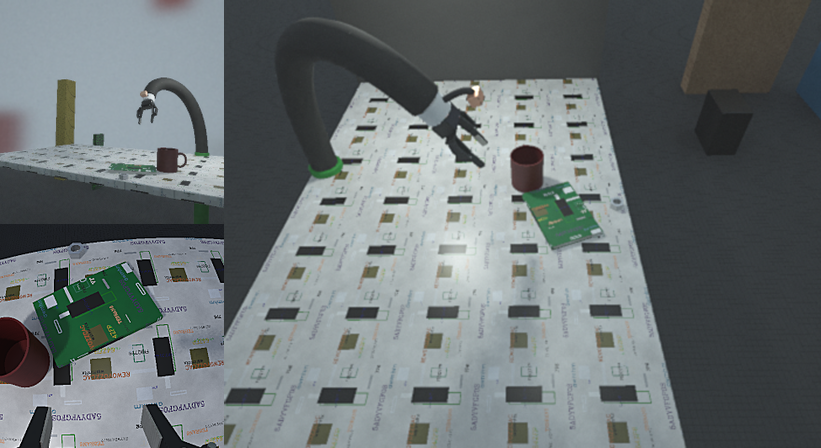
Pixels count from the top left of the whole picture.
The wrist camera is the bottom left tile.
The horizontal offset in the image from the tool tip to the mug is 141 millimeters to the left.
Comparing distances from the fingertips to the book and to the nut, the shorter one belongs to the book.
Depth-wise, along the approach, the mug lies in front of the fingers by 243 millimeters.
